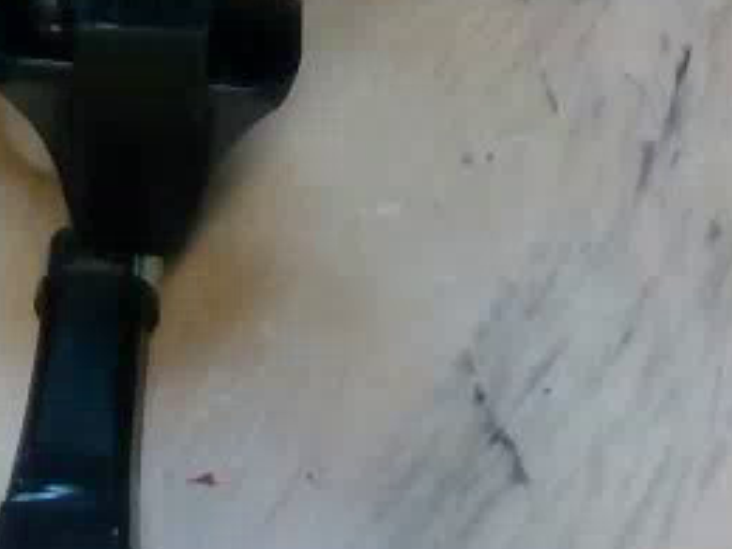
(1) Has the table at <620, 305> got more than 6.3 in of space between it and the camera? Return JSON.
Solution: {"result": true}
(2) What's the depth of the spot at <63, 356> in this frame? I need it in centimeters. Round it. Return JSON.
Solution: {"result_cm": 34}
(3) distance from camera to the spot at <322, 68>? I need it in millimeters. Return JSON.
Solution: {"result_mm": 406}
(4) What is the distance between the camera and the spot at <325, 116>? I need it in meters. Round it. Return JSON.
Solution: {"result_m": 0.40}
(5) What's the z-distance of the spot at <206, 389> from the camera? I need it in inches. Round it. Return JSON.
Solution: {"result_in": 14}
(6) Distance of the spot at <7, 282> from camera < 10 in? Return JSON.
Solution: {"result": false}
